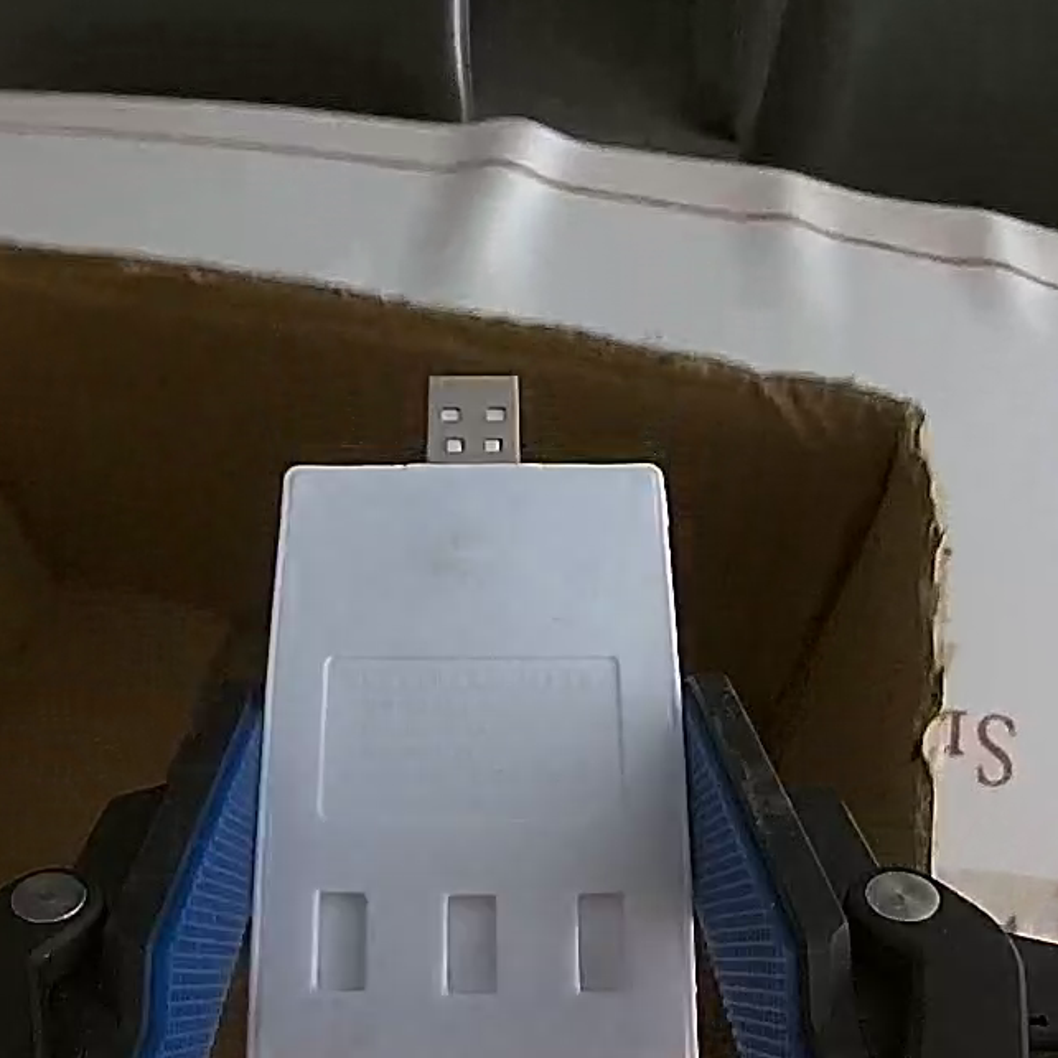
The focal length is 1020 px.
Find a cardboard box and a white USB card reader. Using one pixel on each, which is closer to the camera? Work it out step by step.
Cardboard box: at (112, 419), depth ≈ 22.6 cm
White USB card reader: at (470, 844), depth ≈ 10.4 cm
Compare the depths: 10.4 < 22.6
Closer: white USB card reader
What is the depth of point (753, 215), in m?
0.43
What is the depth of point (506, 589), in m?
0.12
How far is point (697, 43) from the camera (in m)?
1.54
